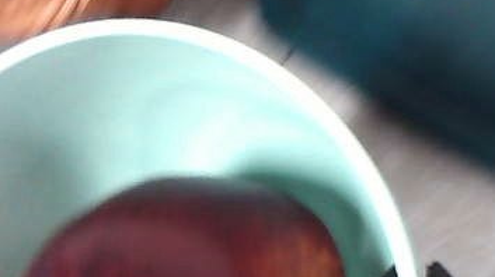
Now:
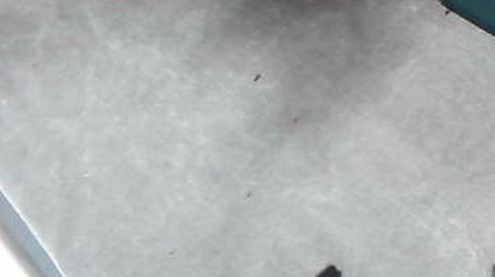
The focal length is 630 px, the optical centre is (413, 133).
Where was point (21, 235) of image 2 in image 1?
out of view
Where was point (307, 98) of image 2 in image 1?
hidden
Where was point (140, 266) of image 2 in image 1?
out of view
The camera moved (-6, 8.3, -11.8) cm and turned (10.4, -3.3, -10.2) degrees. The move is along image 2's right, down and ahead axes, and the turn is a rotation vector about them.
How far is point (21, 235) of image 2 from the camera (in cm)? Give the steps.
Same point in image 1: out of view, so can't triangulate
Estimated depth ≈ 37.2 cm
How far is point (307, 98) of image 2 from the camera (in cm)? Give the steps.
Same point in image 1: hidden, so can't triangulate
Estimated depth ≈ 37.0 cm
